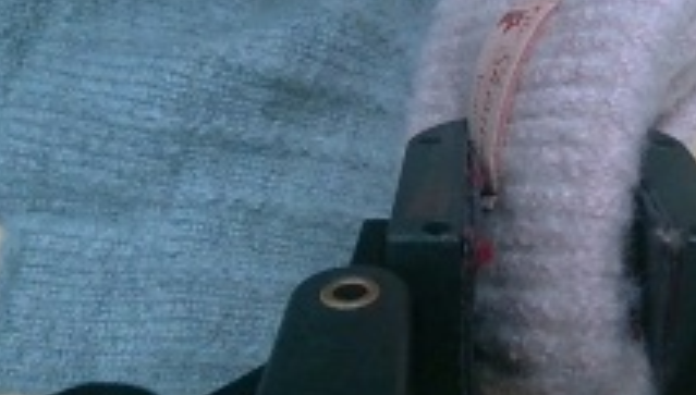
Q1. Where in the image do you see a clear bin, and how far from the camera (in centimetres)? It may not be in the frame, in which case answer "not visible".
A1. not visible

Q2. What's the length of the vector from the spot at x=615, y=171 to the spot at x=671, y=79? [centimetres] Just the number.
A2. 2.4

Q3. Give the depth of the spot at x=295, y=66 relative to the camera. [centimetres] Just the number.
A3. 11.5

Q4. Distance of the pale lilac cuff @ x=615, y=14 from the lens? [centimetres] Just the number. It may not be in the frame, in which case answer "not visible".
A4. 9.2

